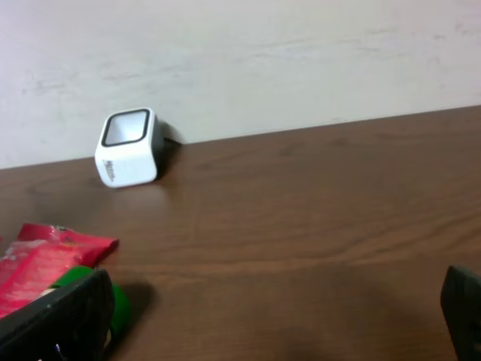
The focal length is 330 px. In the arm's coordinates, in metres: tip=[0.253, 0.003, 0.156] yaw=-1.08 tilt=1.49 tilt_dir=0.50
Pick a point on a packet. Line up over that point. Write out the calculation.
Packet: pixel (50, 249)
Spot straight below the gripper: below the image
Gap right in the image: about -0.258 m
Gap up in the image: about 0.194 m
Image right, in the arm's axes = (cos(yaw), sin(yaw)) = (cos(-1.08), sin(-1.08)) = (0.471, -0.882)
Image up, in the arm's axes = (-sin(yaw), cos(yaw)) = (0.882, 0.471)
Move = gap right * image right + gap up * image up = -0.258 * (0.471, -0.882) + 0.194 * (0.882, 0.471) = (0.050, 0.319) m
Target = tip + move = (0.253, 0.003) + (0.050, 0.319) = (0.303, 0.322) m
Length of the move = sqrt(0.050^2 + 0.319^2) = 0.323 m
Already lined up (within 0.02 m)? 0.323 >= 0.02, so no
